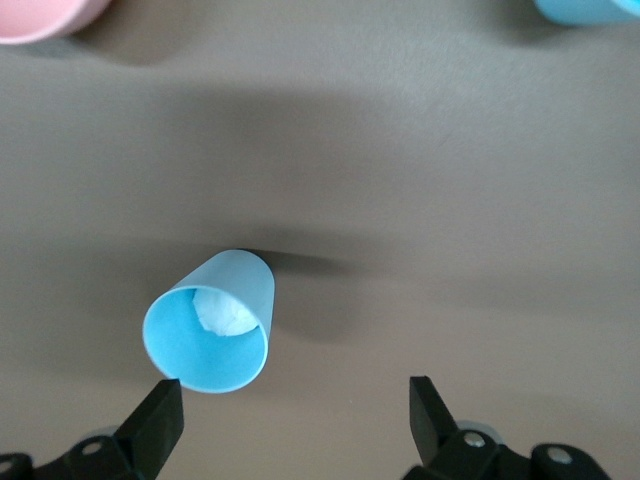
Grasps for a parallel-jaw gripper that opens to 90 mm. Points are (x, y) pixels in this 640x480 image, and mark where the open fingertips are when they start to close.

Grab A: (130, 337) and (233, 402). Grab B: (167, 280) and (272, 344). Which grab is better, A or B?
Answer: B

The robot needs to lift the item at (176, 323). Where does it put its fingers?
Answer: [[186, 258], [286, 315]]

